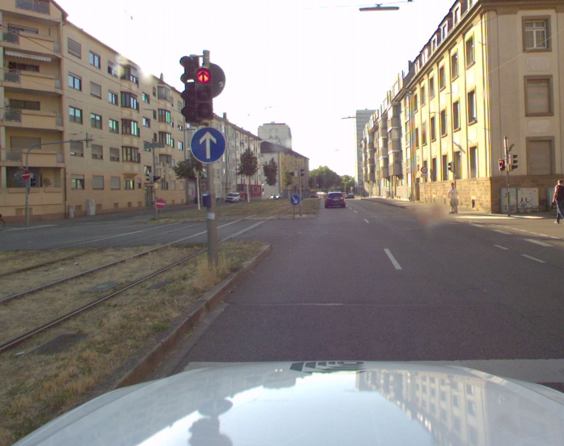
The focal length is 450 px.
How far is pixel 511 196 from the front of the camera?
2344 cm

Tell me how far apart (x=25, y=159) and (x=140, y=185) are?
17953 millimetres

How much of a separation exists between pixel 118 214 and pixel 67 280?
119 feet

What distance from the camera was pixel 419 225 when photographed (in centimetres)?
1783

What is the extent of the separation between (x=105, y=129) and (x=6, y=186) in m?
11.2

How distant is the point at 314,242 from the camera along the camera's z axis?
13029 millimetres

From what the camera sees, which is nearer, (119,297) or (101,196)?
(119,297)

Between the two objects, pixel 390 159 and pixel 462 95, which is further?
pixel 390 159

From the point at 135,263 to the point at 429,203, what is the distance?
30772 mm

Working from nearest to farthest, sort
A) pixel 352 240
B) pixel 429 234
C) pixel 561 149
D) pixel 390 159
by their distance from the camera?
pixel 352 240
pixel 429 234
pixel 561 149
pixel 390 159

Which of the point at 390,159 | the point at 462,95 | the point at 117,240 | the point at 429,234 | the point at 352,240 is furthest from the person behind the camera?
the point at 390,159

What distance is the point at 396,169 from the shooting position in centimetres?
5218

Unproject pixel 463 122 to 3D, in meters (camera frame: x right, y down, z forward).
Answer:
(11.95, -6.48, 27.97)

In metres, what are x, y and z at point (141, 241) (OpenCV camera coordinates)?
(-4.29, 0.53, 14.69)

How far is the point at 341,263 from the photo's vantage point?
928 cm

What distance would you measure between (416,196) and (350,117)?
10.2m

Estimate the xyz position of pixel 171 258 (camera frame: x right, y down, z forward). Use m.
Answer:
(-2.50, 0.79, 10.88)

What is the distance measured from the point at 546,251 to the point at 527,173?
1593 centimetres

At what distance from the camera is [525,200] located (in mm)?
23290

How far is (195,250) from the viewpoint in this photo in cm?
1229

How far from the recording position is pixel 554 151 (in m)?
23.4

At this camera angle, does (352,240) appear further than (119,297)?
Yes

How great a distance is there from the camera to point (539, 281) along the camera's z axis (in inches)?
280
